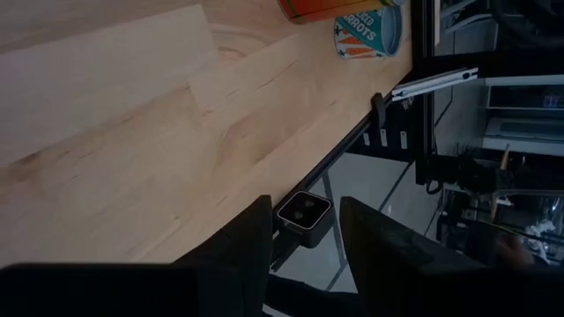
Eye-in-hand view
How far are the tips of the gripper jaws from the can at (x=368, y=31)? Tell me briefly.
Around 26.8cm, I'd say.

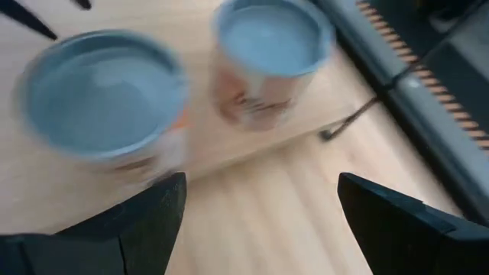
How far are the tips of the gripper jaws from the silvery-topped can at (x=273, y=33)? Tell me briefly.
Around 9.0cm, I'd say.

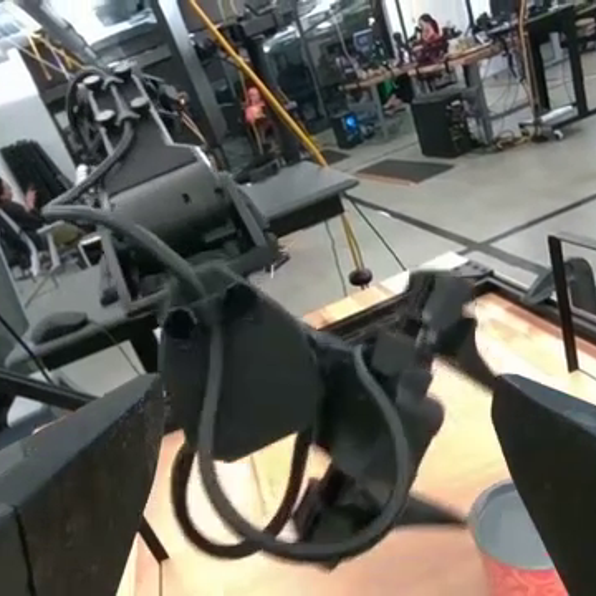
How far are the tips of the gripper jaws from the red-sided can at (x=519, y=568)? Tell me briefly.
Around 23.9cm, I'd say.

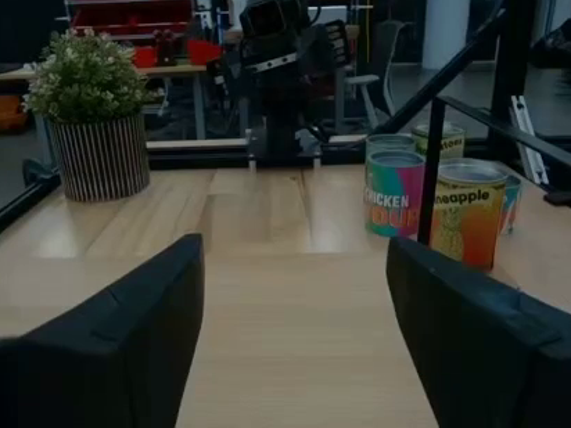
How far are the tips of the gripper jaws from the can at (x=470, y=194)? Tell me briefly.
Around 34.0cm, I'd say.

